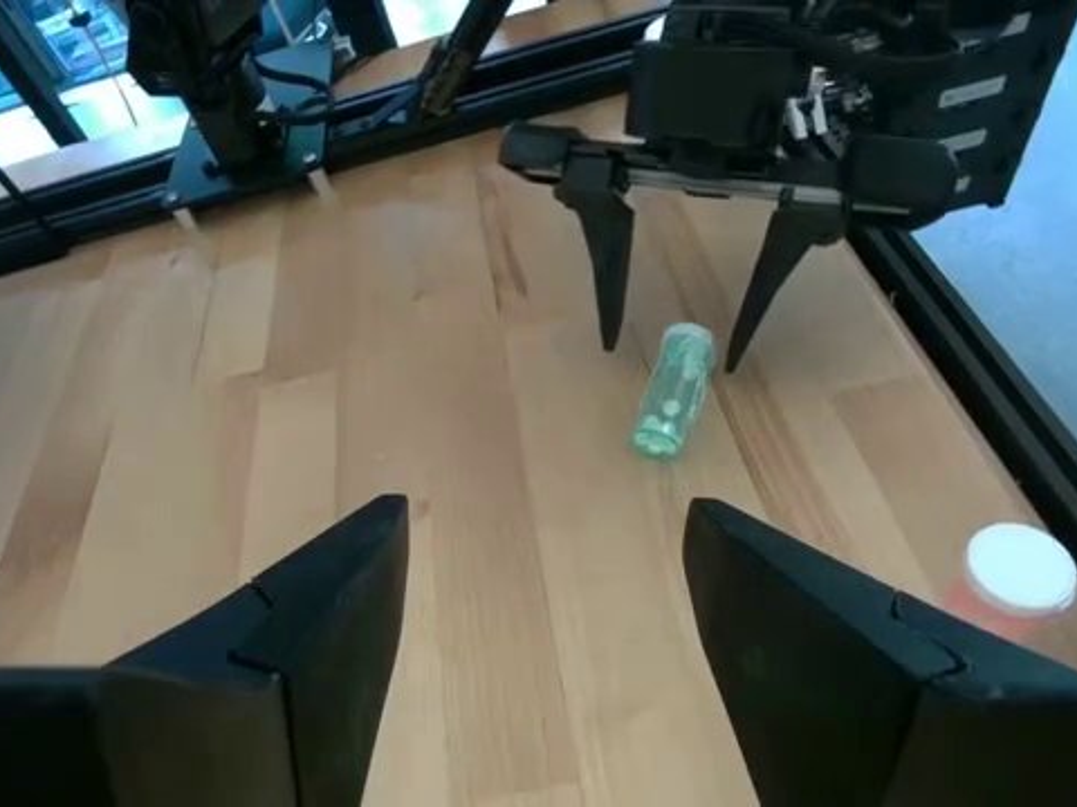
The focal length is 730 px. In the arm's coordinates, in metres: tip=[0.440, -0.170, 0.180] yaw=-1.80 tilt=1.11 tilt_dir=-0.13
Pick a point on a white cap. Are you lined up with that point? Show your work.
White cap: at (1024, 579)
Going straight down, the gripper lands: below the image
Offset right in the image ≈ 0.120 m
Offset up in the image ≈ 0.042 m
Image right, in the arm's axes = (cos(yaw), sin(yaw)) = (cos(-1.80), sin(-1.80)) = (-0.227, -0.974)
Image up, in the arm's axes = (-sin(yaw), cos(yaw)) = (0.974, -0.227)
Move = offset right × image right + offset up × image up = 0.120 × (-0.227, -0.974) + 0.042 × (0.974, -0.227) = (0.014, -0.126) m
New position = tip + move = (0.440, -0.170) + (0.014, -0.126) = (0.454, -0.296) m
Length of the move = √(0.014² + (-0.126)²) = 0.127 m
Lined up (within 0.02 m)? 0.127 ≥ 0.02, so no
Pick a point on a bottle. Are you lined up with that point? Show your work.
Bottle: at (674, 393)
Going straight down, the gripper lands: below the image
Offset right in the image ≈ 0.044 m
Offset up in the image ≈ 0.167 m
Image right, in the arm's axes = (cos(yaw), sin(yaw)) = (cos(-1.80), sin(-1.80)) = (-0.227, -0.974)
Image up, in the arm's axes = (-sin(yaw), cos(yaw)) = (0.974, -0.227)
Move = offset right × image right + offset up × image up = 0.044 × (-0.227, -0.974) + 0.167 × (0.974, -0.227) = (0.153, -0.081) m
New position = tip + move = (0.440, -0.170) + (0.153, -0.081) = (0.593, -0.251) m
Length of the move = √(0.153² + (-0.081)²) = 0.173 m
Lined up (within 0.02 m)? 0.173 ≥ 0.02, so no
